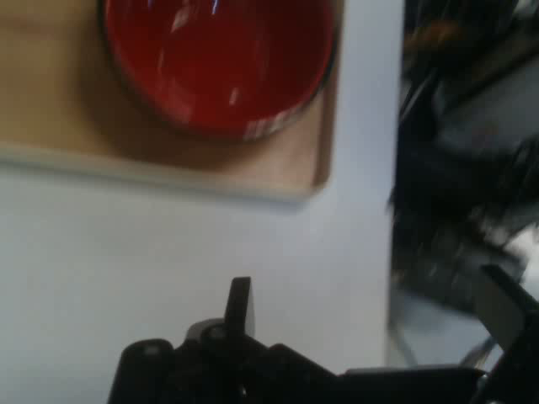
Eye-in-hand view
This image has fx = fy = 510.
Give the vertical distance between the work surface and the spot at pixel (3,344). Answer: About 0.0 cm.
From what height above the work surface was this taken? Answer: About 36.6 cm.
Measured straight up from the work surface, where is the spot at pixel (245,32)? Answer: About 1.9 cm.
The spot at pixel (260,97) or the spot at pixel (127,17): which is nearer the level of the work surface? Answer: The spot at pixel (260,97).
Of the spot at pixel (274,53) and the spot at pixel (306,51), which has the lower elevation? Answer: The spot at pixel (274,53).
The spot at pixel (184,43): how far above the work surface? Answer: About 1.5 cm.
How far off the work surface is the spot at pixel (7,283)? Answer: About 0.0 cm.
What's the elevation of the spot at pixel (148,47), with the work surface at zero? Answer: About 2.5 cm.
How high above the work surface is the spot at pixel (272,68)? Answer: About 2.4 cm.
